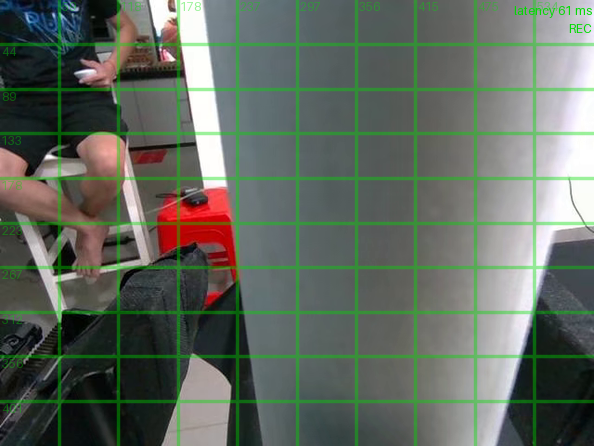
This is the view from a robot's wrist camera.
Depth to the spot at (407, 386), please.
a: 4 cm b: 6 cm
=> b
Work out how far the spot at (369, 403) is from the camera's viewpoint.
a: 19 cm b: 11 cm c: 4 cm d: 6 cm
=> d
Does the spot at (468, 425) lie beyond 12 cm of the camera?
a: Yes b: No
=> b
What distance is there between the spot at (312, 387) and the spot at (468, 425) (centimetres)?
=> 3 cm
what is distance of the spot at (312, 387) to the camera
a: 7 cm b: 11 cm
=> a
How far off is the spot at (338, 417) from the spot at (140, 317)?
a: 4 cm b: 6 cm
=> a
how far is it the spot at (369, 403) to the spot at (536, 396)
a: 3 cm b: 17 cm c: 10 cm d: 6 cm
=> a
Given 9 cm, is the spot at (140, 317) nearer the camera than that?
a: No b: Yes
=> b
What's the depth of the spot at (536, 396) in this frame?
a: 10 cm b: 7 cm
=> b
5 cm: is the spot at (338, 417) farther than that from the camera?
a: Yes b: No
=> a
